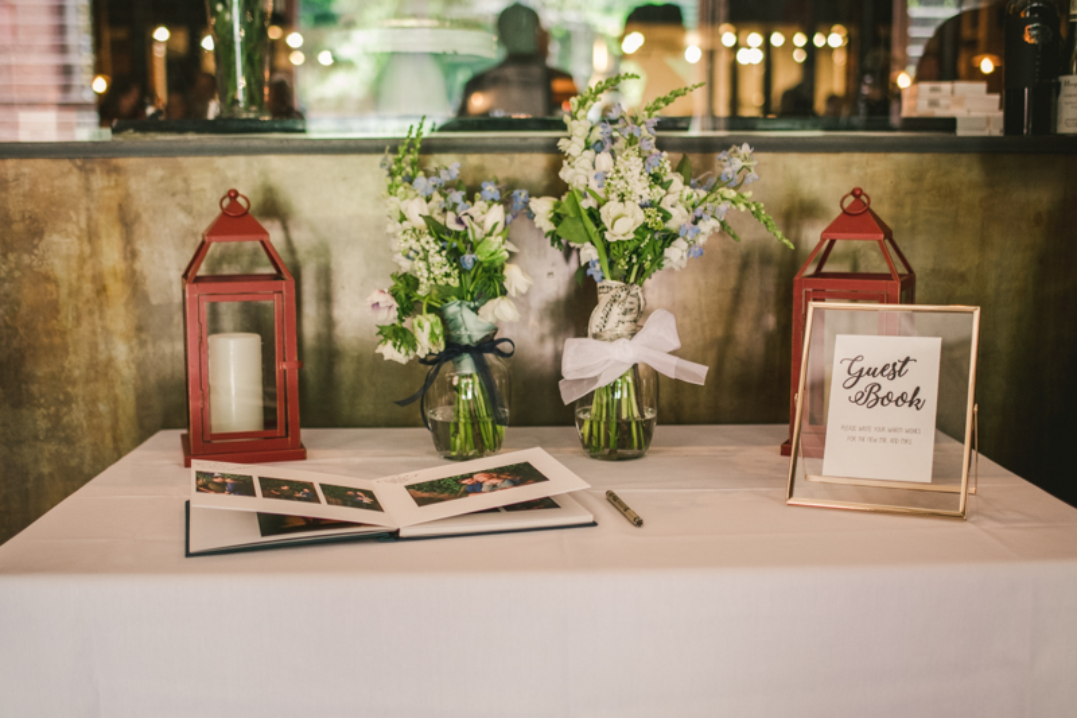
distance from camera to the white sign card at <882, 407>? roughly 4.0 ft
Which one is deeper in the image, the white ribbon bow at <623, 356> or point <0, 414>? point <0, 414>
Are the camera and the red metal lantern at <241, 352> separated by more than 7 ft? no
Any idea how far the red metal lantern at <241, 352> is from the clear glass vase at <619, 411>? roughly 1.6 ft
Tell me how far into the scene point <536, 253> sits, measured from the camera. roughly 5.3 ft
